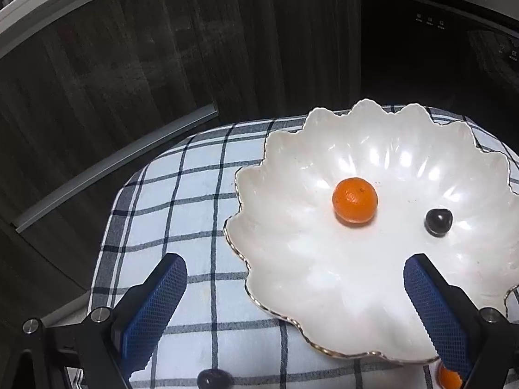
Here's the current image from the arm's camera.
Prompt: The small orange fruit at pixel 356,198 never gets reached by a sideways scan starting at the image centre if the scan goes which way, left or right?
A: left B: right
Response: A

Prompt: Would a gripper moving from the dark cherry at pixel 438,221 to the small orange fruit at pixel 356,198 need to go leftward in the frame?
A: no B: yes
Response: B

